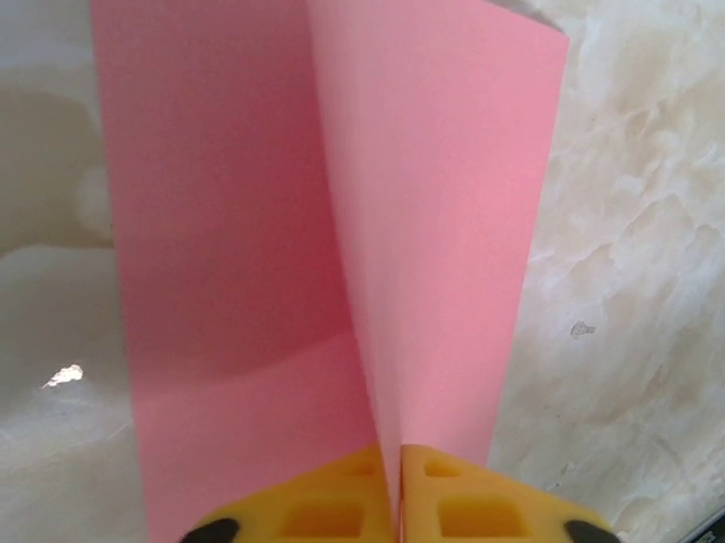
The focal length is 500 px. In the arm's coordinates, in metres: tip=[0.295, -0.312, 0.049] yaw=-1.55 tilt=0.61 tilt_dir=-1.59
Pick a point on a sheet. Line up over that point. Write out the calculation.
Sheet: at (229, 230)
Where the gripper would land: (325, 380)
Gap right in the picture: about -0.015 m
Gap up in the picture: about 0.040 m
Picture right, in the arm's axes = (cos(yaw), sin(yaw)) = (cos(-1.55), sin(-1.55)) = (0.021, -1.000)
Picture up, in the arm's axes = (-sin(yaw), cos(yaw)) = (1.000, 0.021)
Move = gap right * picture right + gap up * picture up = -0.015 * (0.021, -1.000) + 0.040 * (1.000, 0.021) = (0.040, 0.016) m
New position = tip + move = (0.295, -0.312) + (0.040, 0.016) = (0.335, -0.296) m
Length of the move = sqrt(0.040^2 + 0.016^2) = 0.043 m
Already lined up (within 0.02 m)? 0.043 >= 0.02, so no
